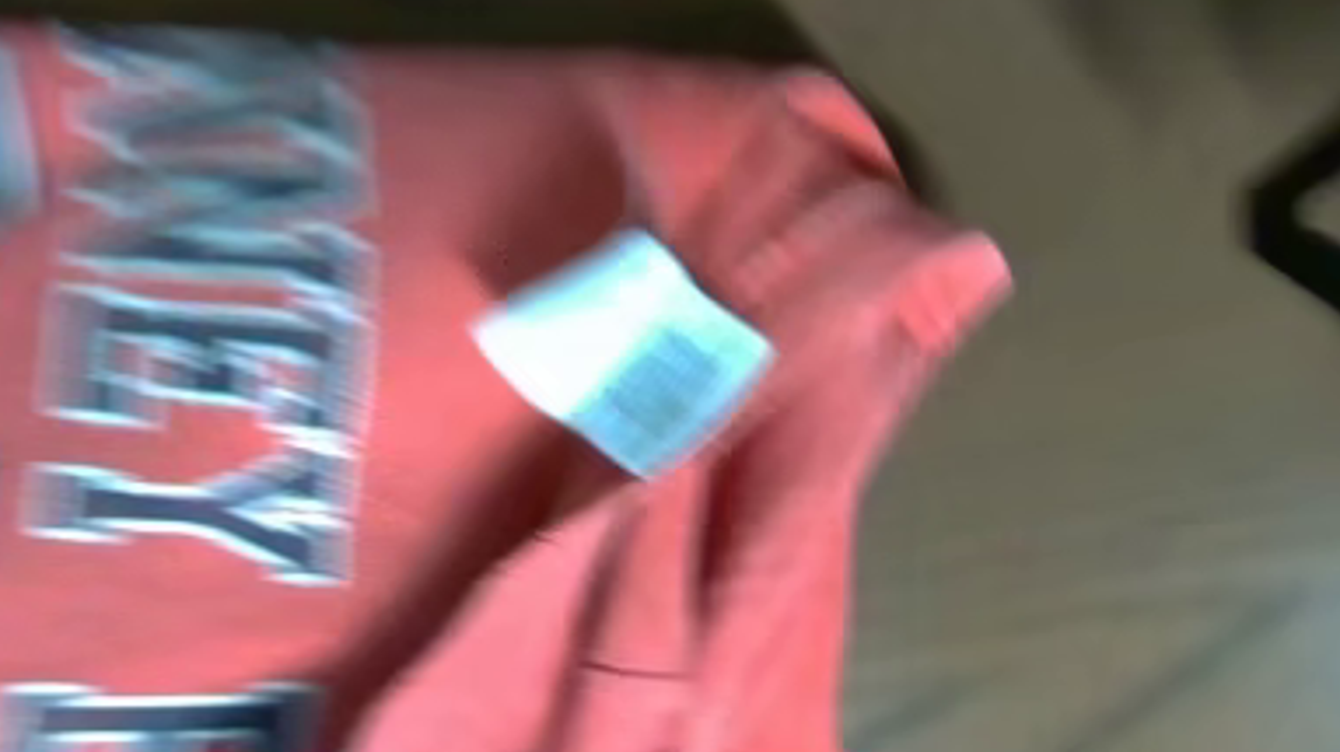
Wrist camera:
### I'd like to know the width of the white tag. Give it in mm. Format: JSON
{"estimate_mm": 38}

